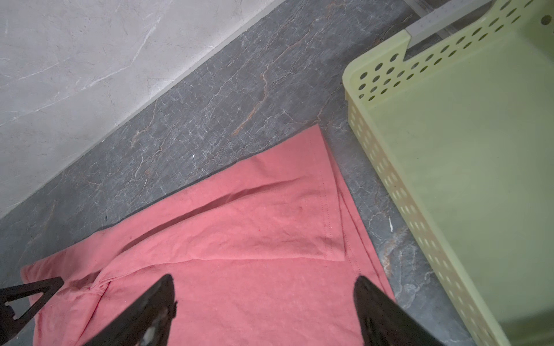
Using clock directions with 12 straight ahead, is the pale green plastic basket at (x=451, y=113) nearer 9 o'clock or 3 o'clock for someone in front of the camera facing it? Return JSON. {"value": "9 o'clock"}
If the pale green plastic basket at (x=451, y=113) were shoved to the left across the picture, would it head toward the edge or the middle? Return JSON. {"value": "the middle"}
